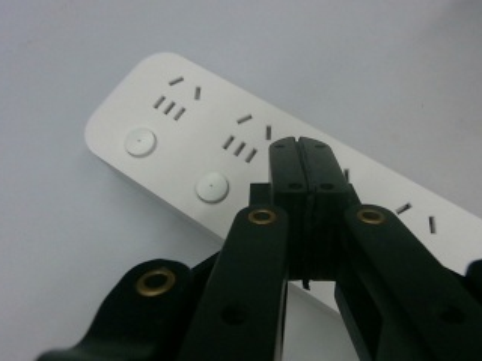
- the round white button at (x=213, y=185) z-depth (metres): 0.146
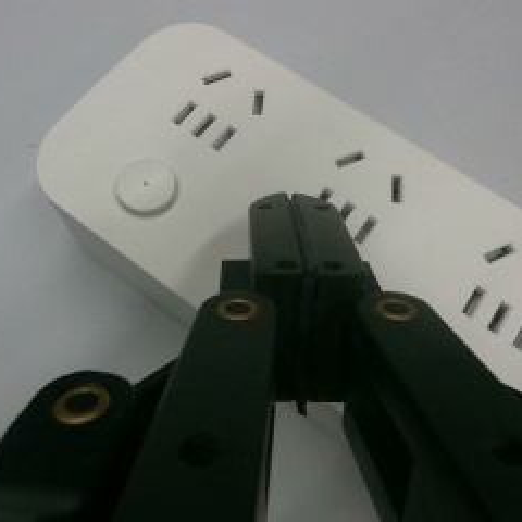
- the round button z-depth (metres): 0.113
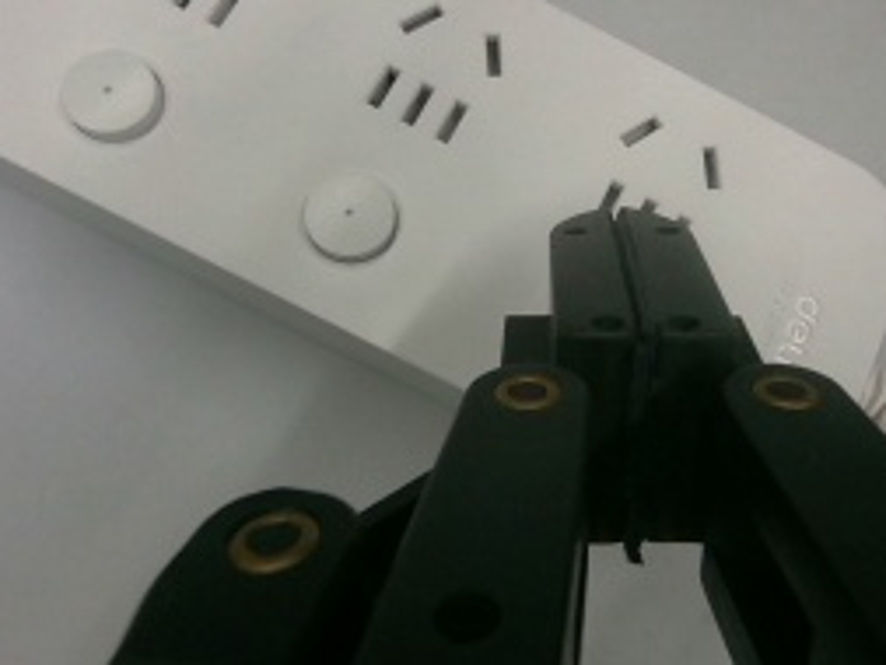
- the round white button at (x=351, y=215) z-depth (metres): 0.120
